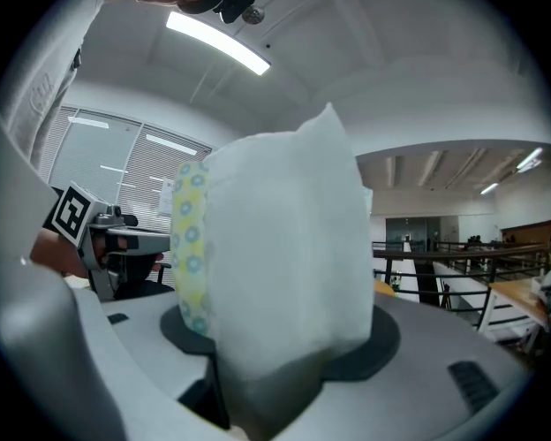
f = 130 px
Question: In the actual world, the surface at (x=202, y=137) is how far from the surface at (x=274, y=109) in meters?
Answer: about 1.43 m

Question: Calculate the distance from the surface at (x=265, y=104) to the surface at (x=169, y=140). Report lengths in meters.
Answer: about 1.73 m

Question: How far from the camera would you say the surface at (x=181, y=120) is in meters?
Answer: about 1.31 m

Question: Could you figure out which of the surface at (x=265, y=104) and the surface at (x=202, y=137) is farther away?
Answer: the surface at (x=265, y=104)

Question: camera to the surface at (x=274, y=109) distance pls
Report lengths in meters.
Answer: about 2.03 m

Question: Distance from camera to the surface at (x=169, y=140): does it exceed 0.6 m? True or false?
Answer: true

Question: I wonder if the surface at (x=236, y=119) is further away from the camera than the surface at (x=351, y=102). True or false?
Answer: true

